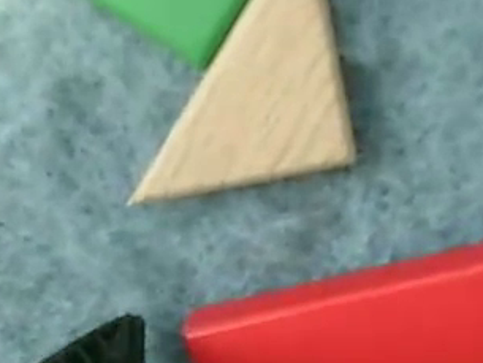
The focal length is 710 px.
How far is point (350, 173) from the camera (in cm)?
11.0
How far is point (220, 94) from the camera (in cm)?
10.0
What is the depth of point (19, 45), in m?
0.113
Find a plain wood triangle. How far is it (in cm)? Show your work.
Position in the image: (266, 116)
Opposite edges: (218, 54), (350, 133)
Span in the image = sqrt((350 - 218)^2 + (133 - 54)^2) = 154 px
Real span ≈ 2.1 cm
Depth = focal length * real span / span in the image = 710 * 2.1 / 154 = 9.7 cm
